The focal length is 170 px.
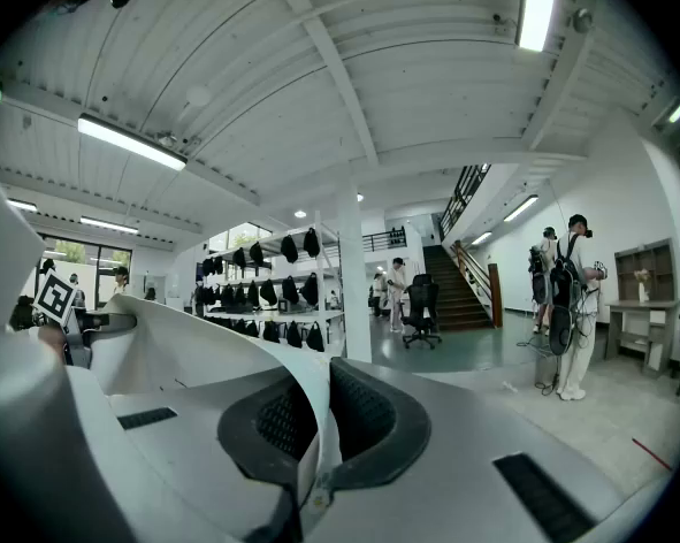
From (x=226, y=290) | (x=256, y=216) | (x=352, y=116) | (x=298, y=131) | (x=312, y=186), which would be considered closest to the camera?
(x=352, y=116)

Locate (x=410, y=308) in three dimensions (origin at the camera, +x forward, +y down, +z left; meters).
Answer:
(2.527, 0.569, -1.071)

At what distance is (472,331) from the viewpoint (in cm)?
268.4

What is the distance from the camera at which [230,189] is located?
1992 millimetres

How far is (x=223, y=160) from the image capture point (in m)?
1.642

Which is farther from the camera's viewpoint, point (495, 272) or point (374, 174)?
point (495, 272)

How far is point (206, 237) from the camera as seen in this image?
10.495 feet

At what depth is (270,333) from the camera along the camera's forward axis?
4.976ft

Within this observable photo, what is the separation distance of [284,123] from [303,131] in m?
0.209

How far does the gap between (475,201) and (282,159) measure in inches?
151.68

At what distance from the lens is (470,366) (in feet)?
5.026

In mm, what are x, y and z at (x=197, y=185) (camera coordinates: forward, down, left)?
(1939, -1251, 2057)

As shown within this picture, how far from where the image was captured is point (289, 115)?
1278 mm

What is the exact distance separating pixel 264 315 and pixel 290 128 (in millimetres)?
1964

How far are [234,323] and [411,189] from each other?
6643 mm

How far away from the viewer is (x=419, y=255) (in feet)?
11.150

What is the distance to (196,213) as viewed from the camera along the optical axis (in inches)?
101.45

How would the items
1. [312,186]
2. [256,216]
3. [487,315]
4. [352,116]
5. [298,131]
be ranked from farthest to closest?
[487,315] > [256,216] > [312,186] > [298,131] > [352,116]

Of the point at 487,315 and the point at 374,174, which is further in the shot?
the point at 487,315

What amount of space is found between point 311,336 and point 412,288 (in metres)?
1.717

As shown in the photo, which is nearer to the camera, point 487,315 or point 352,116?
point 352,116

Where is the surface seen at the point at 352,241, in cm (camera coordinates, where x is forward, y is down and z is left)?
(189.9, -33.6, -14.0)

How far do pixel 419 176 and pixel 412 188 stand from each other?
51.0 centimetres
